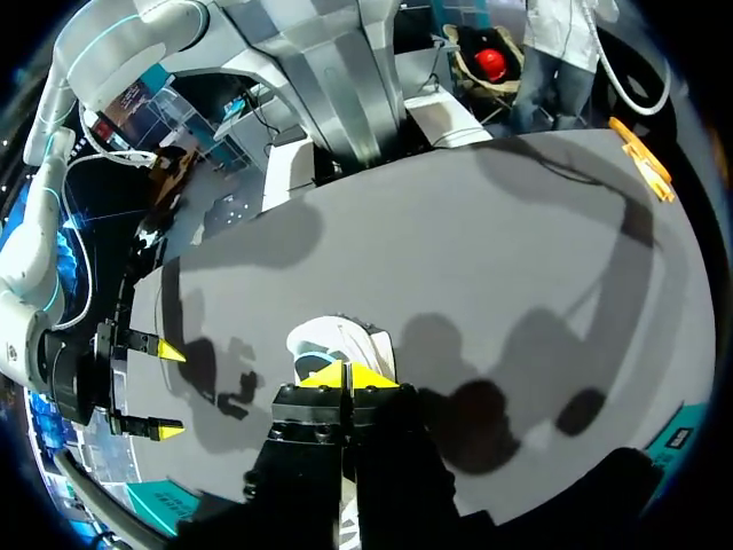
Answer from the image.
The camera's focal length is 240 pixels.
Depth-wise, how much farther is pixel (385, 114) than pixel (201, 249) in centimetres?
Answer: 10.1cm more distance.
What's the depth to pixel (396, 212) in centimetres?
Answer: Somewhere near 35.0cm.
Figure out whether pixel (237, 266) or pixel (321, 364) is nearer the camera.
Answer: Pixel (321, 364) is closer to the camera.
